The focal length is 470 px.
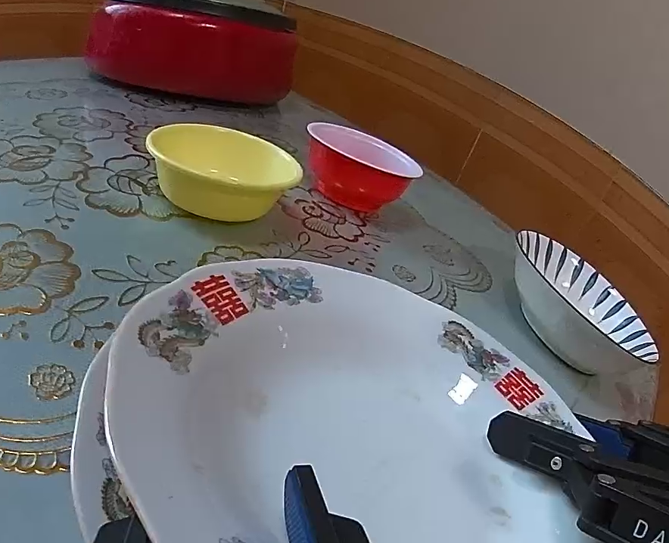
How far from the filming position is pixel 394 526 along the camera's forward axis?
0.477 feet

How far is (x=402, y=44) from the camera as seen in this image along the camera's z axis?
139.6 centimetres

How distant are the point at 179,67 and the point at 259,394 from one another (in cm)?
52.2

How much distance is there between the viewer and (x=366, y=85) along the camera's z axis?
4.983 feet

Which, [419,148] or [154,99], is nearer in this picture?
[154,99]

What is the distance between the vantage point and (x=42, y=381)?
0.17 metres

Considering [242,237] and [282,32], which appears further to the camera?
[282,32]

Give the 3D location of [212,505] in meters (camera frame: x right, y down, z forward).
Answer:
(-0.028, 0.056, 0.100)

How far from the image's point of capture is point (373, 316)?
0.22 metres

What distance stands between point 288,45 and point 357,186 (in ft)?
1.13

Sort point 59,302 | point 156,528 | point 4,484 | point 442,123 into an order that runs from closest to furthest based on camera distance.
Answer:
point 156,528 → point 4,484 → point 59,302 → point 442,123

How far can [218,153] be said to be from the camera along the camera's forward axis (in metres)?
0.38

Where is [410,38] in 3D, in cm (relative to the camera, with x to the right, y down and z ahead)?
(28.1, -76.2, 137.7)

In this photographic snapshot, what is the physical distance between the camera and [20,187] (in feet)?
0.93

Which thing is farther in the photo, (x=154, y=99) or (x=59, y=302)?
(x=154, y=99)

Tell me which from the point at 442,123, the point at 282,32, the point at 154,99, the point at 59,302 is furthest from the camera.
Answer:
the point at 442,123

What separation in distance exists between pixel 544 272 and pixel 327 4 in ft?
4.81

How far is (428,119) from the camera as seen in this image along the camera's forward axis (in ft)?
4.61

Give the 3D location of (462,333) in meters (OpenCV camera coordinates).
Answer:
(0.064, 0.028, 0.223)

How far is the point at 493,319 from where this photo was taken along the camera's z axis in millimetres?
382

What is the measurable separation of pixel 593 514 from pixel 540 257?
0.38m

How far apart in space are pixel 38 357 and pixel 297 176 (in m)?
0.22

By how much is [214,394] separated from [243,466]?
26 millimetres
